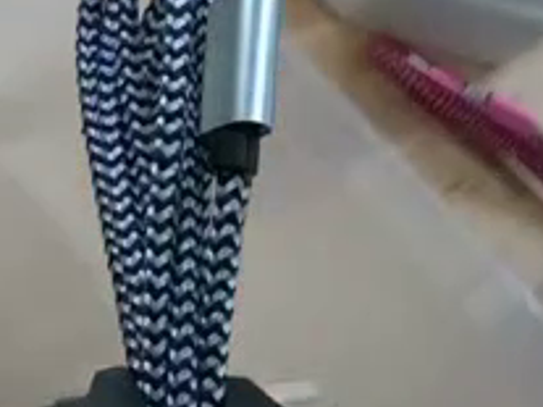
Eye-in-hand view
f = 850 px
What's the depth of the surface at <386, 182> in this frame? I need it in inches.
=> ~9.8 in
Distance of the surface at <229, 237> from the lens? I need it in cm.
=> ~9.8 cm
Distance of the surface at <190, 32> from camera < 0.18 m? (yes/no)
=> Yes
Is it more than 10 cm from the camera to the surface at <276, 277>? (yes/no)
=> Yes
